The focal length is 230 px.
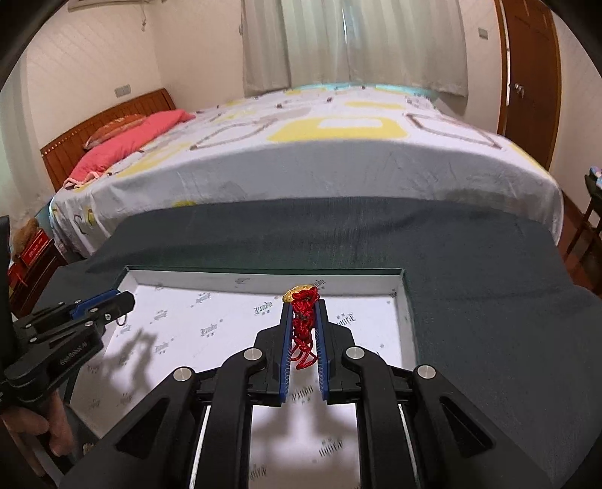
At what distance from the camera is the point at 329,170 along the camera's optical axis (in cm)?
35.6

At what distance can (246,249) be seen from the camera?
302 millimetres

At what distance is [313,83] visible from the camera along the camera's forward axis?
1316 millimetres

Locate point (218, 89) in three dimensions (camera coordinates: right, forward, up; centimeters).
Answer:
(-71.9, 148.4, 136.8)

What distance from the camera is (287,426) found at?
13.3 cm

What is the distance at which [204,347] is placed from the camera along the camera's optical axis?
0.189m

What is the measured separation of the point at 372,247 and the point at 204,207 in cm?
31.7

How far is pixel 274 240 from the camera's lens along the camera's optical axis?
12.10 inches

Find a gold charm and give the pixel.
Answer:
(297,292)

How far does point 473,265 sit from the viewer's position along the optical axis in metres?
0.222

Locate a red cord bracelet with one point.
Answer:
(303,331)

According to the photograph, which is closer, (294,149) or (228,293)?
(228,293)

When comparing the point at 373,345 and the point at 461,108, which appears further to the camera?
the point at 461,108

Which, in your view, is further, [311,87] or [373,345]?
[311,87]

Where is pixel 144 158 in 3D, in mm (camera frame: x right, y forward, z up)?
(-559, 618, 327)

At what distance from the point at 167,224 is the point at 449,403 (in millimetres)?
472

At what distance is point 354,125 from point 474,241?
0.309 m

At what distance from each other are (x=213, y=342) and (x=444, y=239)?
29.4 cm

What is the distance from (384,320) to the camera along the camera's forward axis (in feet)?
0.614
